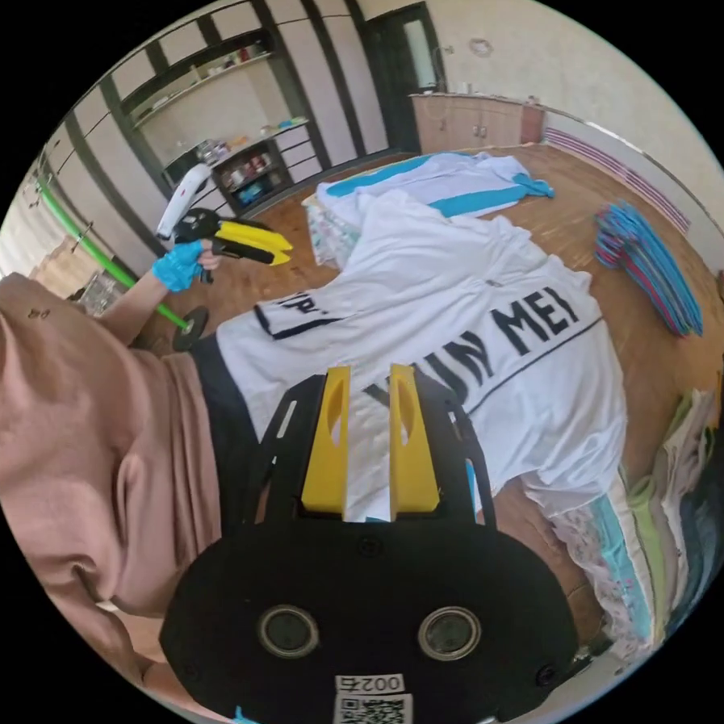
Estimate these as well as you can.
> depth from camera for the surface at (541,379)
29.7 centimetres
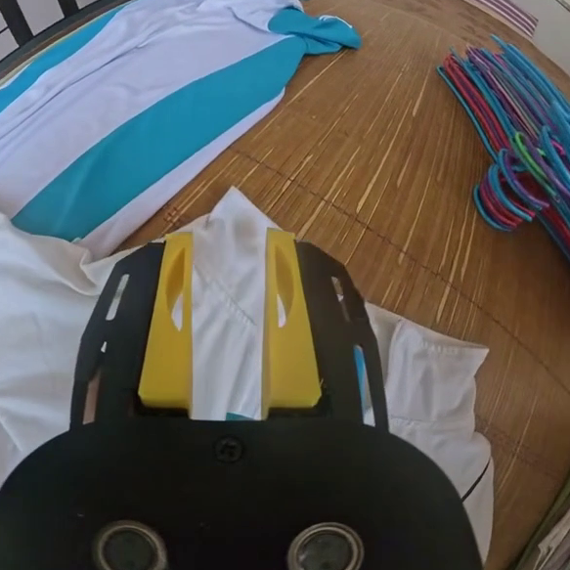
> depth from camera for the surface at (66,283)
19.5 centimetres
